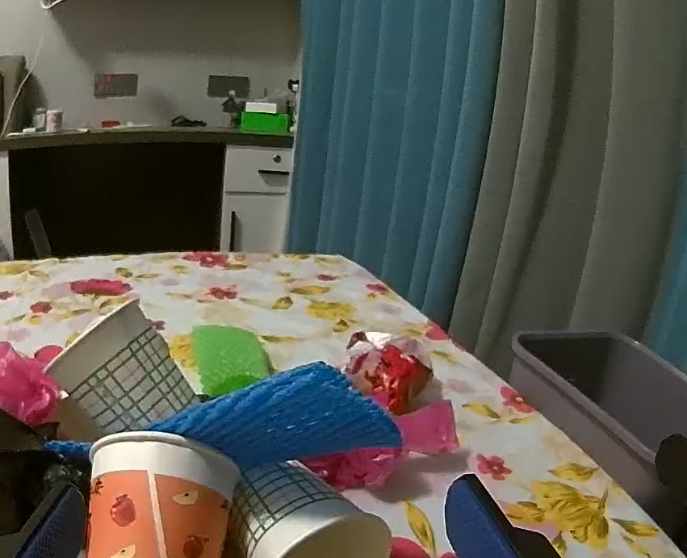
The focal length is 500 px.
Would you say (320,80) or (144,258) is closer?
(144,258)

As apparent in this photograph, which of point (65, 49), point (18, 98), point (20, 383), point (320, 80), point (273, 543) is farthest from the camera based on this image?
point (65, 49)

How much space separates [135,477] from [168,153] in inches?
57.09

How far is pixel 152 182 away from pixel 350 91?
74.3cm

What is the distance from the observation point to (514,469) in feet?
1.097

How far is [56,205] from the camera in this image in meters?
1.496

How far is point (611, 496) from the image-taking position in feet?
1.030

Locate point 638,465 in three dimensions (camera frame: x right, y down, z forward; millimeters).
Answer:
(236, 131, 313)

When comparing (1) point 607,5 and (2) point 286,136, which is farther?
(2) point 286,136

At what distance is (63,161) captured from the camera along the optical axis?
1.437 metres

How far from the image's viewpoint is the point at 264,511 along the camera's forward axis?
195 mm

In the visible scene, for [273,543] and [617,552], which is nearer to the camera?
[273,543]

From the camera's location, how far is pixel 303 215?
1414mm

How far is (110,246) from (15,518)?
1.565m

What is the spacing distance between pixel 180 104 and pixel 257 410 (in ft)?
6.319

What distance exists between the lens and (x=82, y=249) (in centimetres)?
156.5

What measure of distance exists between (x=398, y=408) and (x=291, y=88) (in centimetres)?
162.9

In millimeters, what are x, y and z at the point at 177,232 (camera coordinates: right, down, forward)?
(-538, -163, 1548)

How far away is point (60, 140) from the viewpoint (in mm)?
1209

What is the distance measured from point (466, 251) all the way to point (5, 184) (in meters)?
1.252

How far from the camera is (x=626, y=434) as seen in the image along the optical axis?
32.4 cm

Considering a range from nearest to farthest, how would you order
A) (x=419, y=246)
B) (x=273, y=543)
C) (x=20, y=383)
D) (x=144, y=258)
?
(x=273, y=543) < (x=20, y=383) < (x=144, y=258) < (x=419, y=246)

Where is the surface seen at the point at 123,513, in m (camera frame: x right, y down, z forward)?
(-0.083, 0.089, 0.159)
